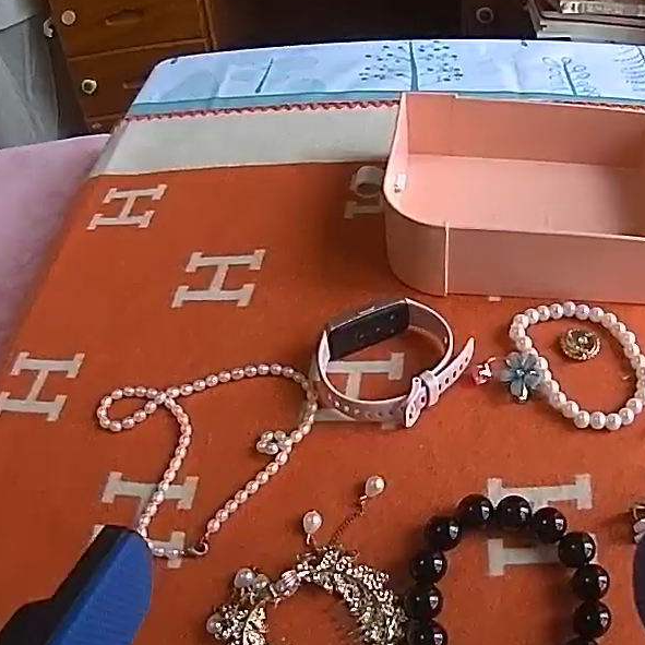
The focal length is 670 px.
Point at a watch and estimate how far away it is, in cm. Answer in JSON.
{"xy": [372, 324], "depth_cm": 32.8}
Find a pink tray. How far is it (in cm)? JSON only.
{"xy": [506, 195], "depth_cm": 41.1}
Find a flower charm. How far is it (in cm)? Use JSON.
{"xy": [518, 373], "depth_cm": 30.9}
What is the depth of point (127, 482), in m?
0.291
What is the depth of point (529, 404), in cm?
31.2
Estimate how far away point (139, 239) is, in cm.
40.2
